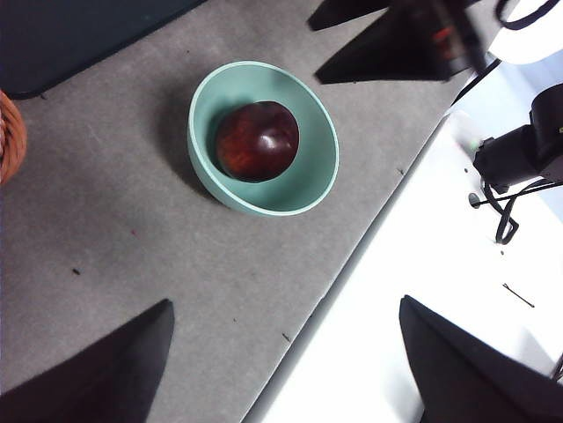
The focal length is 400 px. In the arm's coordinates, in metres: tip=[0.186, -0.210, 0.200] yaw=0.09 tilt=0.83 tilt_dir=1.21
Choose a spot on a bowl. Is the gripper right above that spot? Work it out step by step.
Bowl: at (264, 198)
Spot straight below the gripper: (177, 341)
Gap right in the image ≈ 0.057 m
Gap up in the image ≈ 0.111 m
Image right, in the arm's axes = (cos(yaw), sin(yaw)) = (cos(0.09), sin(0.09)) = (0.996, 0.090)
Image up, in the arm's axes = (-sin(yaw), cos(yaw)) = (-0.090, 0.996)
Move = gap right × image right + gap up × image up = 0.057 × (0.996, 0.090) + 0.111 × (-0.090, 0.996) = (0.047, 0.116) m
Target = tip + move = (0.186, -0.210) + (0.047, 0.116) = (0.233, -0.094) m
Distance to move = √(0.047² + 0.116²) = 0.125 m
Lined up (within 0.02 m)? 0.125 ≥ 0.02, so no
